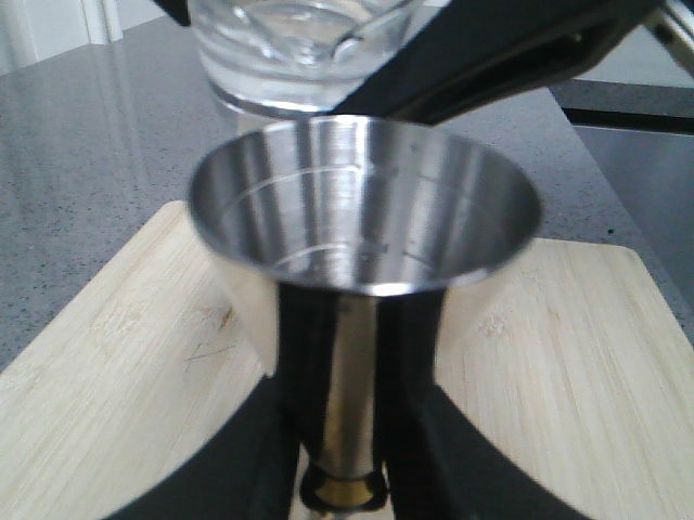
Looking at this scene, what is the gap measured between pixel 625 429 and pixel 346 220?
0.15 meters

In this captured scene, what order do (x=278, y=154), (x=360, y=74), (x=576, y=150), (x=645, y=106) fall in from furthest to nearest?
(x=645, y=106) > (x=576, y=150) > (x=360, y=74) > (x=278, y=154)

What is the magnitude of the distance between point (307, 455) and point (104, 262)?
0.24 metres

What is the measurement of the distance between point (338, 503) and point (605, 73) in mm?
779

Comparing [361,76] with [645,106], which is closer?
[361,76]

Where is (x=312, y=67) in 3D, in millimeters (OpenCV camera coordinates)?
(-9, -43, 135)

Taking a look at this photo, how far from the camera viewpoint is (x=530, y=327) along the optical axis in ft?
0.79

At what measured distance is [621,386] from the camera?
0.21 meters

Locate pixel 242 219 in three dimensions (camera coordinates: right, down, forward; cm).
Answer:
(-1.7, -0.3, 8.7)

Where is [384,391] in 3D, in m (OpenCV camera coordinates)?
(0.005, 0.020, 0.070)

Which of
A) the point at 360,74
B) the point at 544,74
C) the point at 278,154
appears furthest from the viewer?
the point at 360,74

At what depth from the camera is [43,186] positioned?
14.88 inches

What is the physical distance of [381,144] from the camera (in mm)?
94

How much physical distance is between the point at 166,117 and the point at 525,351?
16.10 inches

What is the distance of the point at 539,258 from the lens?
0.29 m

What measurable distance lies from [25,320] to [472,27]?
253 millimetres

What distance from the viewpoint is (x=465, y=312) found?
0.06 metres

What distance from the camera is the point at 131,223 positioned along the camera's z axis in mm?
339

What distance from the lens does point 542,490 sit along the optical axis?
6.5 cm

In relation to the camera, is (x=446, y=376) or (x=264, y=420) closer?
(x=264, y=420)

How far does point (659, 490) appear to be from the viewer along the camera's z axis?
0.17 m

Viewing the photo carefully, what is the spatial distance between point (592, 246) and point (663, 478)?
5.89 inches

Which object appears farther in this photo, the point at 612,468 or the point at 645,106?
the point at 645,106
